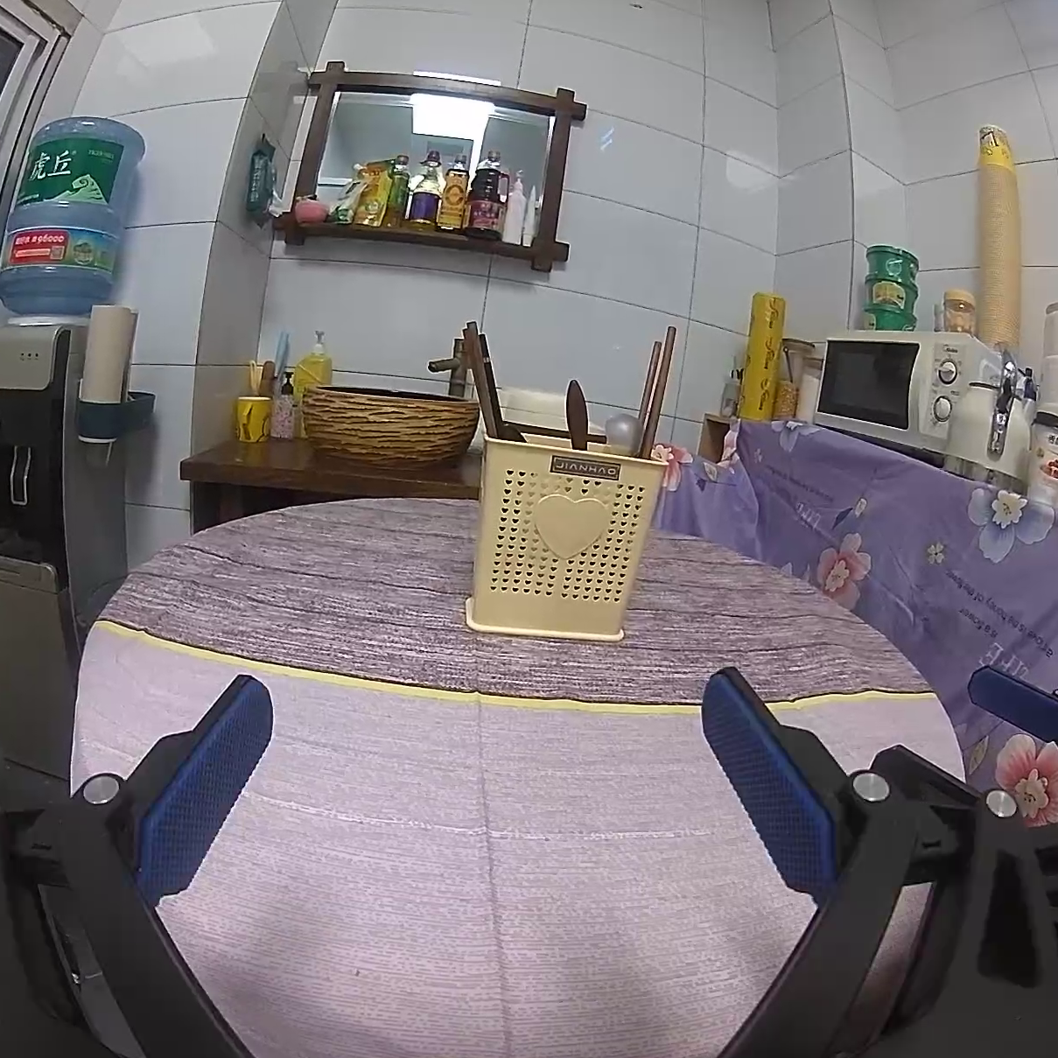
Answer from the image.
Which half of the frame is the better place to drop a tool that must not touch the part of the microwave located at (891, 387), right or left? left
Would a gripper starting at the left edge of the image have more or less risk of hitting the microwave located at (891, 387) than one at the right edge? less
